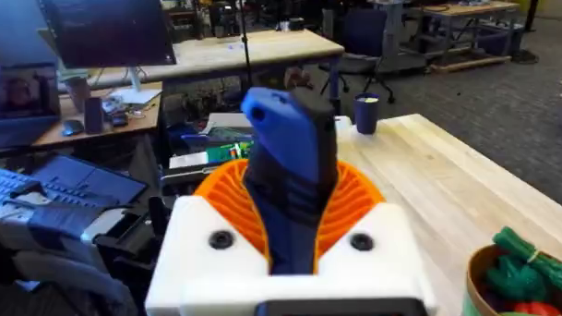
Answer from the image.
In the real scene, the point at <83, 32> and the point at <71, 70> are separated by 0.23 m, point to point.
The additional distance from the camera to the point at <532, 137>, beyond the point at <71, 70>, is 1.09 m.
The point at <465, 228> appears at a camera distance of 0.62 m.
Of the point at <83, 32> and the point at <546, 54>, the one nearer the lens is the point at <83, 32>.
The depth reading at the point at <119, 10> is 1.46 m.
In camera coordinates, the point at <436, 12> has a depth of 4.05 m.
